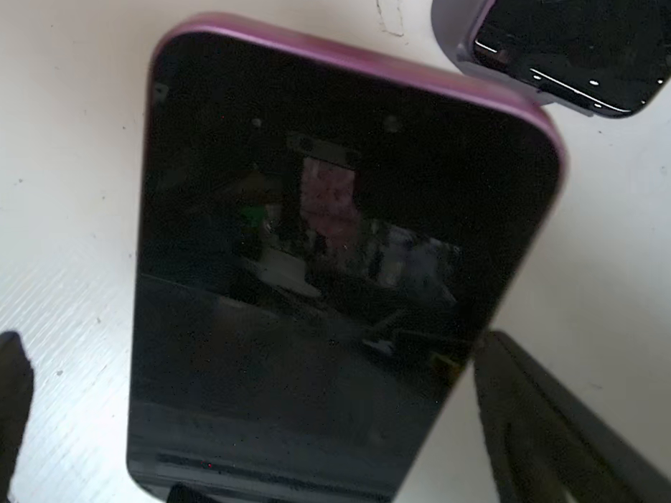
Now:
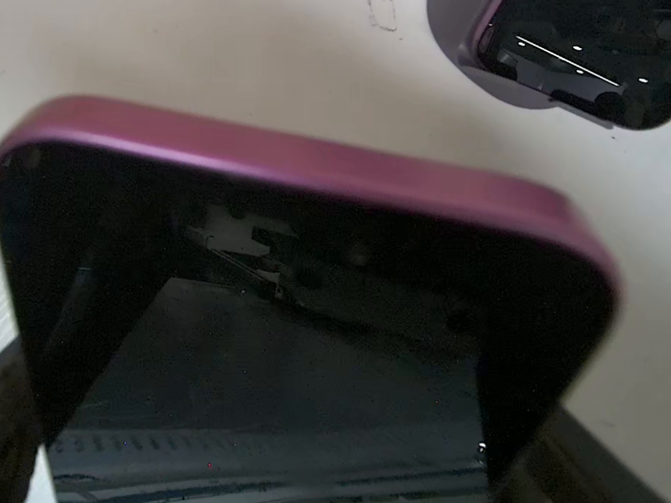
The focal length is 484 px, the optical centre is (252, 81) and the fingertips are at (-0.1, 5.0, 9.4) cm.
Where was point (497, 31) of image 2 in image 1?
[489, 29]
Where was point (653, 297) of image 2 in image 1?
[637, 278]
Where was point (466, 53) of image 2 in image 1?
[464, 51]
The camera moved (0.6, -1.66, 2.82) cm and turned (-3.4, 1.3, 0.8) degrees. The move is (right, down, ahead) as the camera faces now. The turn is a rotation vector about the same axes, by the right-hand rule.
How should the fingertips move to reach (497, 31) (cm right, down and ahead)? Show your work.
Same point in image 1: (489, 29)
Lens distortion: small
With the camera's turn undone = (489, 29) rotated by (3.4, -1.3, -0.8) degrees = (476, -3)
Disparity in y = -3 - 31 = -34 px
Pixels from centre = -3 - 81 = -84 px
Depth = (focal length * move down - pixels from centre * move ahead) / disparity = (484 * (-1.66) - (-84) * 2.82) / (-34) = (-803.44 - (-236.88)) / (-34) = -566.56 / (-34) = 16.7 cm
Right of the camera = (x - centre x) * depth / focal length = (497 - 252) * 16.7 / 484 = 8.5 cm
Down from the camera = (y - centre y) * depth / focal length = (31 - 81) * 16.7 / 484 = -1.7 cm
From the fingertips = (right, down, depth) - fingertips = (8.5, -1.7, 16.7) - (-0.1, 5.0, 9.4) = (8.6, -6.7, 7.3) cm
Between the fingers? no
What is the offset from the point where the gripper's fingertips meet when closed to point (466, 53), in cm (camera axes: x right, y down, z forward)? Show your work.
Same point in image 1: (464, 51)
Lens distortion: small
With the camera's turn undone = (464, 51) rotated by (3.4, -1.3, -0.8) degrees = (452, 20)
Disparity in y = 20 - 53 = -33 px
Pixels from centre = 20 - 81 = -61 px
Depth = (focal length * move down - pixels from centre * move ahead) / disparity = (484 * (-1.66) - (-61) * 2.82) / (-33) = (-803.44 - (-172.02)) / (-33) = -631.42 / (-33) = 19.1 cm
Right of the camera = (x - centre x) * depth / focal length = (466 - 252) * 19.1 / 484 = 8.4 cm
Down from the camera = (y - centre y) * depth / focal length = (53 - 81) * 19.1 / 484 = -1.1 cm
From the fingertips = (right, down, depth) - fingertips = (8.4, -1.1, 19.1) - (-0.1, 5.0, 9.4) = (8.5, -6.1, 9.7) cm
Between the fingers? no
